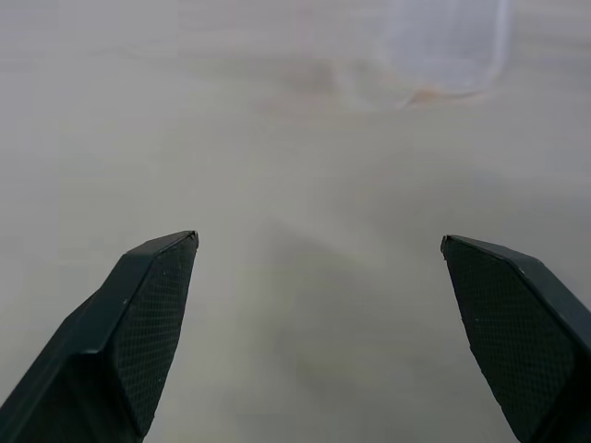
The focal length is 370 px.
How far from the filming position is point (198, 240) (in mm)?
103

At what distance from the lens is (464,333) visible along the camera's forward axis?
85mm

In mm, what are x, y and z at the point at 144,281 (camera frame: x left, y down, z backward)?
(28, 11, -66)

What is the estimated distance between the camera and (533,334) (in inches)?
2.52

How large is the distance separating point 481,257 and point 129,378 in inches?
3.00

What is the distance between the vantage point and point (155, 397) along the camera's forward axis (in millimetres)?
71

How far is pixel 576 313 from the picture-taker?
0.199 ft

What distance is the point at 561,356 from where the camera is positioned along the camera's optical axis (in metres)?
0.058

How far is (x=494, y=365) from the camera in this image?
0.247 feet

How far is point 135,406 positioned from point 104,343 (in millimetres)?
15

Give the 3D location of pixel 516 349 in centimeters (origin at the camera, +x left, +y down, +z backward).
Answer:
(-4.2, 2.4, -6.8)

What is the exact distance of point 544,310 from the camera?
62 millimetres

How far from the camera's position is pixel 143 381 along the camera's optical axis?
6.6 cm

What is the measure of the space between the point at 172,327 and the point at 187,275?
16mm

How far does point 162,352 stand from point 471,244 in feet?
0.246

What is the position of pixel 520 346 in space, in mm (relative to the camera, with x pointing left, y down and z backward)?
(-42, 23, -67)

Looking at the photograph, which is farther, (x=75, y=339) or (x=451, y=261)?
(x=451, y=261)

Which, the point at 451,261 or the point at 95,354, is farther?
the point at 451,261

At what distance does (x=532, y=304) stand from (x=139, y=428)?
0.241ft

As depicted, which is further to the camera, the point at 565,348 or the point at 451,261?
the point at 451,261
